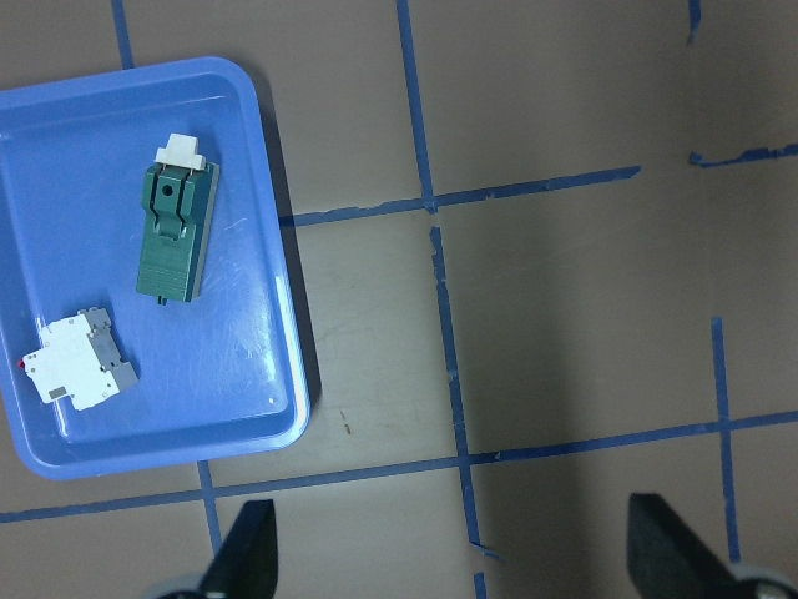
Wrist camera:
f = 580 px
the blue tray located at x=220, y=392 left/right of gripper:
Left
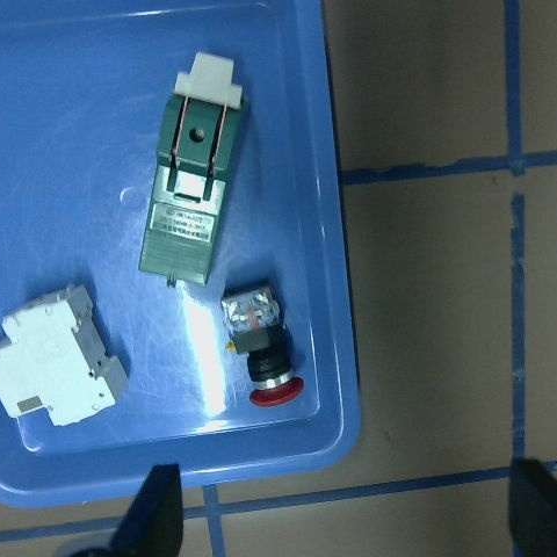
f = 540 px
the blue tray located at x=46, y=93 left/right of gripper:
Left
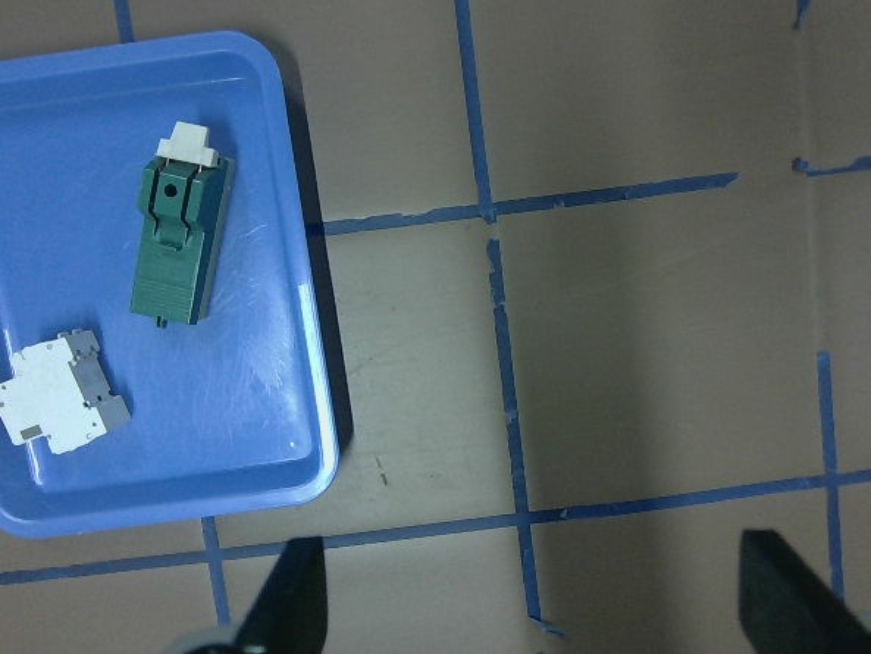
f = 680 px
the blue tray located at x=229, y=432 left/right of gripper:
Left
